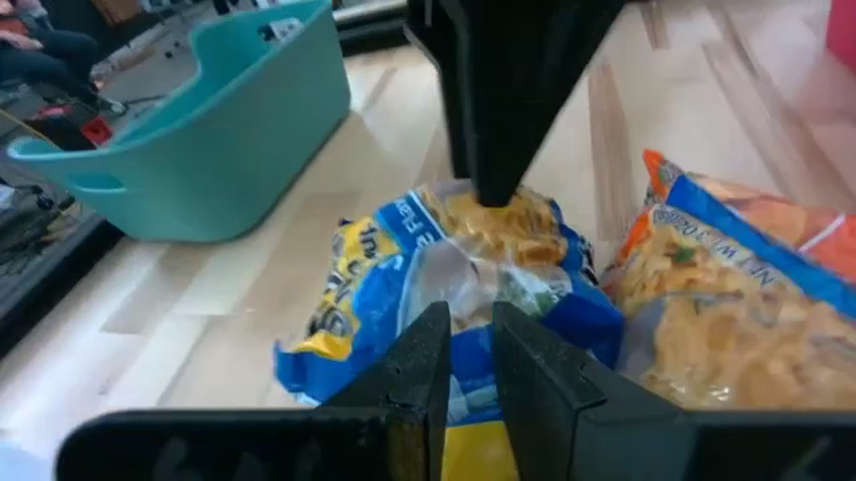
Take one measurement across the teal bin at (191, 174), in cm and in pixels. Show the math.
Actual size ≈ 18.7 cm
Opposite edges: (94, 208), (341, 56)
Size in the image = √((341 − 94)² + (208 − 56)²) = 290 px
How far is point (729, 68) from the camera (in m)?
0.259
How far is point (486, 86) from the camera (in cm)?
12.1
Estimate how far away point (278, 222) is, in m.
0.268
